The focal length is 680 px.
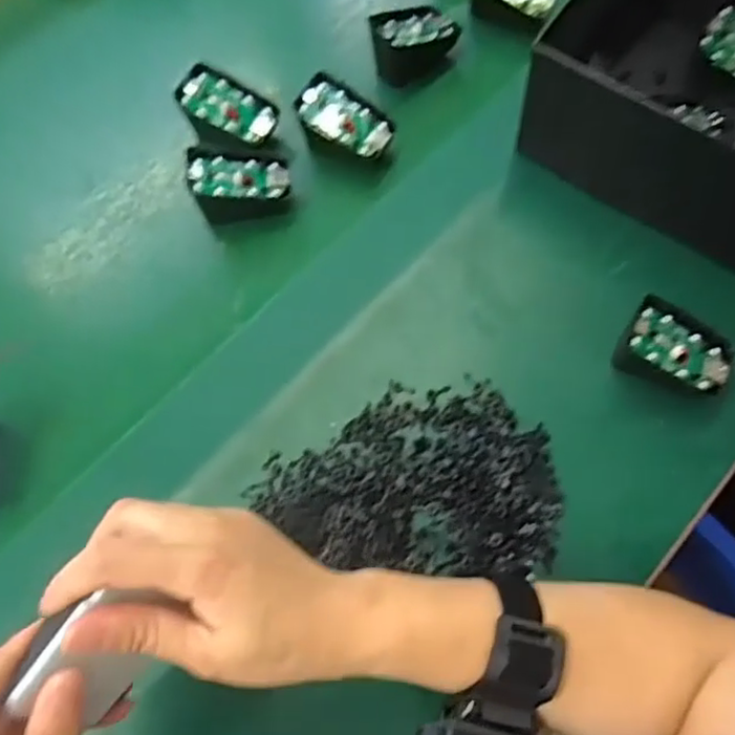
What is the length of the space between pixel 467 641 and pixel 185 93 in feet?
1.373

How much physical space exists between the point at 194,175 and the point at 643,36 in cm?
33.9

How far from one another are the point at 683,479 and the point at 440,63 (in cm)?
37.1

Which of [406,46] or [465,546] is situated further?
[406,46]

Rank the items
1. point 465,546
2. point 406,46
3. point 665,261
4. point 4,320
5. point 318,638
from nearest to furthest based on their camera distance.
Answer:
point 318,638, point 465,546, point 665,261, point 406,46, point 4,320

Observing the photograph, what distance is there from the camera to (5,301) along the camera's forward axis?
0.609 m

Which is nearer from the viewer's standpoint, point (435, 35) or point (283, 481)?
point (283, 481)

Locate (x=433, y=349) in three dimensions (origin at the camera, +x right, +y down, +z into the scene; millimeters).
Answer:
(45, -10, 449)

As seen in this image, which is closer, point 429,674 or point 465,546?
point 429,674

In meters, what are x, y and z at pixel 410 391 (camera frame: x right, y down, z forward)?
(0.028, 0.017, 0.434)

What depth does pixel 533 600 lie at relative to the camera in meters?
0.314

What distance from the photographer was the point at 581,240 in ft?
1.585

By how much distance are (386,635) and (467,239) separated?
290 mm

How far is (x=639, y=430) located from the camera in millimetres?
416

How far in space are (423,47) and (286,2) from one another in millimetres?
329

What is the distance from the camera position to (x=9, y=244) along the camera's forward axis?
0.601 metres

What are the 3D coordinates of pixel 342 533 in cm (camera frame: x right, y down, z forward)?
(-1.4, 9.8, 39.3)

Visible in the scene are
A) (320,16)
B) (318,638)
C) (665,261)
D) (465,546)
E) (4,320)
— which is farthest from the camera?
(320,16)

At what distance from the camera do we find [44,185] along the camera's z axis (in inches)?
24.35

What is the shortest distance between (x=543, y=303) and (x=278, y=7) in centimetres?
52.0

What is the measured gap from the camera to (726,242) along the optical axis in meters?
0.458

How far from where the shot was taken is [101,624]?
26.7 centimetres

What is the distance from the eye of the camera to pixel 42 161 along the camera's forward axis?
615 mm
